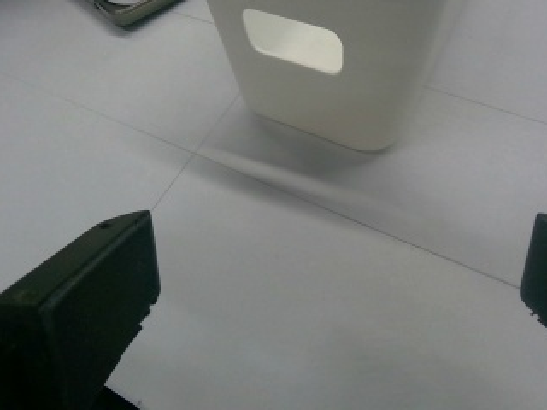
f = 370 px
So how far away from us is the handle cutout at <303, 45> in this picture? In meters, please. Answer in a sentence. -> The handle cutout at <303, 45> lies at roughly 0.225 meters from the camera.
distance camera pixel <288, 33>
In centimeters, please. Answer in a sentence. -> Pixel <288, 33> lies at roughly 23.3 centimeters from the camera.
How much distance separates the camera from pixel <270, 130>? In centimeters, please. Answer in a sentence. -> Pixel <270, 130> lies at roughly 20.3 centimeters from the camera.
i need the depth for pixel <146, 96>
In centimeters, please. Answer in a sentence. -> The depth of pixel <146, 96> is 22.7 centimeters.
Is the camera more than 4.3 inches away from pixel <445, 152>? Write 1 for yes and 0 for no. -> 1
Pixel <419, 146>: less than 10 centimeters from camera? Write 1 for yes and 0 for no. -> 0
